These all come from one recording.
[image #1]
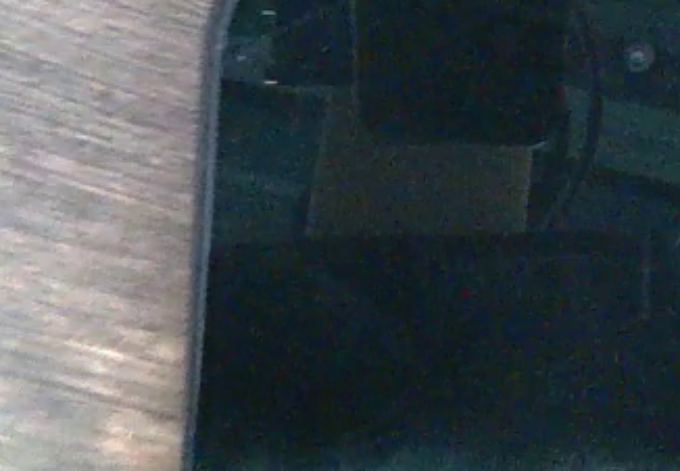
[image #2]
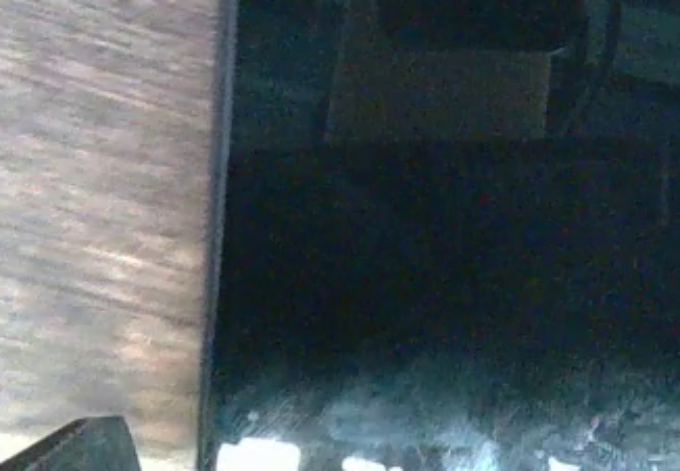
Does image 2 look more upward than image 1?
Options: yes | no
no

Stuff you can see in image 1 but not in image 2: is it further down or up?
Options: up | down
up

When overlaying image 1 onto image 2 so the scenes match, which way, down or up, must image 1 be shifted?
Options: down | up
up

